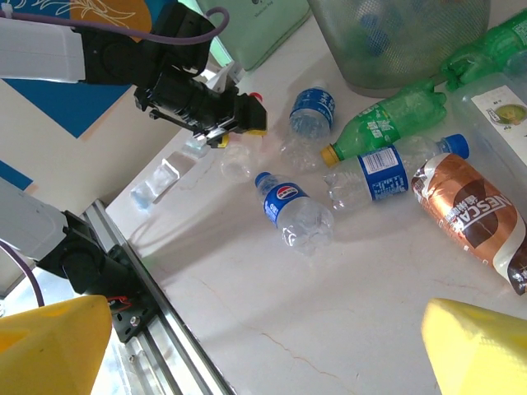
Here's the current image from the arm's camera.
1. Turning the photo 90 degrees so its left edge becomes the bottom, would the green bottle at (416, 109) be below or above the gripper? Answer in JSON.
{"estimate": "above"}
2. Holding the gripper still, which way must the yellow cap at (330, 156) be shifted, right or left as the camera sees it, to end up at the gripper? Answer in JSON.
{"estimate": "left"}
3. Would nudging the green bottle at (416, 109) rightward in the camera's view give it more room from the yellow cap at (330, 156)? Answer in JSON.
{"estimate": "yes"}
